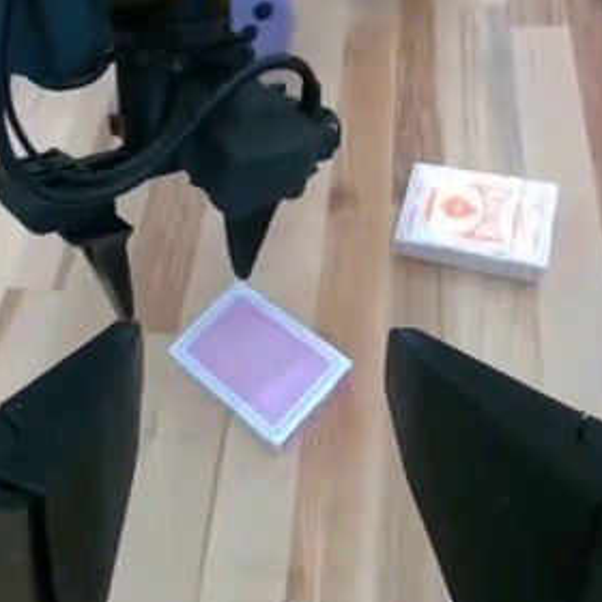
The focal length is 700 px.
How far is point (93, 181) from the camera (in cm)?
30.8
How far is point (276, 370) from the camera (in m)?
0.410
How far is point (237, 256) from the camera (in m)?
0.412
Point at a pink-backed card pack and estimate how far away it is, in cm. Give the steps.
Pixel: (250, 351)
Endpoints: (207, 312), (316, 410)
Size in pixels = √((316 - 207)² + (410 - 312)²) = 147 px
Real size ≈ 9.0 cm
Depth = focal length · real size / size in pixels = 700 · 9.0 / 147 = 42.9 cm
